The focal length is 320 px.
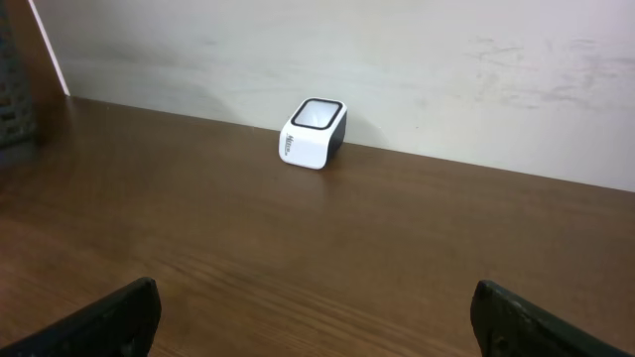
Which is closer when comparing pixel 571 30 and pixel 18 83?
pixel 571 30

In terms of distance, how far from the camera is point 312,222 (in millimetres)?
421

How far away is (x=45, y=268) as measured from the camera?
0.338m

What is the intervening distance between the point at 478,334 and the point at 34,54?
115.9 cm

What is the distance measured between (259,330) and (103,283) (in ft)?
0.566

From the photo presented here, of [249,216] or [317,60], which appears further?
[317,60]

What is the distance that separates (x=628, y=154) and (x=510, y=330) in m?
0.612

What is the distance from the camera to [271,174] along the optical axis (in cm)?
53.6

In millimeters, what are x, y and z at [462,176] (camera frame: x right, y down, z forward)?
(254, -2, 551)

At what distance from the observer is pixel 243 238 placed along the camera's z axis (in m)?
0.389

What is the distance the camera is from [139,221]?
0.414 metres

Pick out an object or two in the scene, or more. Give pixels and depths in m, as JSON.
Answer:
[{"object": "pale wall", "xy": [397, 59], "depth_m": 0.561}]

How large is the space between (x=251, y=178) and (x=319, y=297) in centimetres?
26.4

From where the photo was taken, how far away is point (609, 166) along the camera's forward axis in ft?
1.681

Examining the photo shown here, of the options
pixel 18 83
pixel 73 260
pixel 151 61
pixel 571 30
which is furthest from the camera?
pixel 151 61

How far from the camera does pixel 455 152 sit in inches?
23.38

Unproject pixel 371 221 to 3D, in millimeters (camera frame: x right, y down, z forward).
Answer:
(75, 59, 427)

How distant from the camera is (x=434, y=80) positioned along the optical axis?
55.4cm
